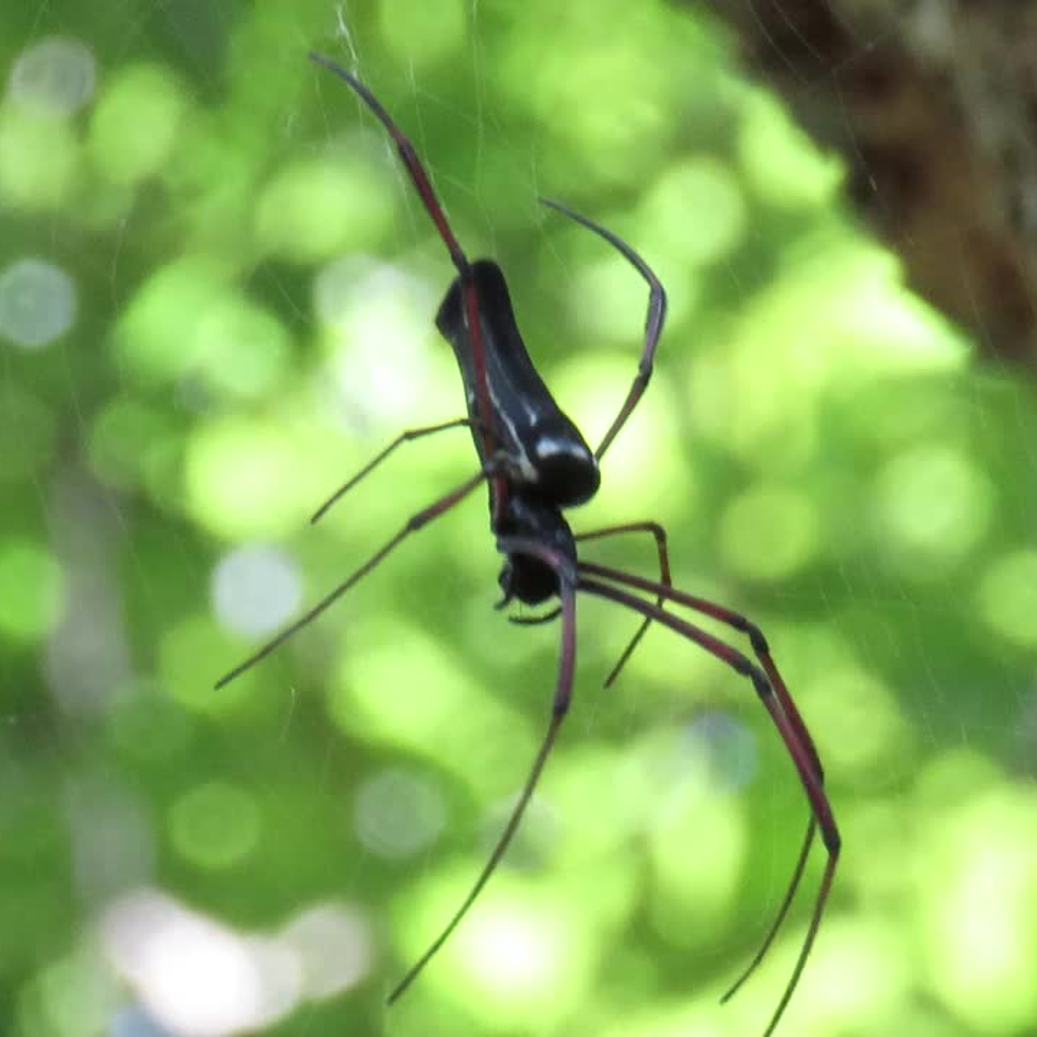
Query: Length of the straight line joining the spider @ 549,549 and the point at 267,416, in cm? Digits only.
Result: 9.8
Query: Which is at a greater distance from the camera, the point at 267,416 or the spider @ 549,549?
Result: point at 267,416
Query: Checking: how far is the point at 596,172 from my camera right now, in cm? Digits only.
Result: 27.1
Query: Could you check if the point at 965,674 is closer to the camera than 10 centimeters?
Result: No.
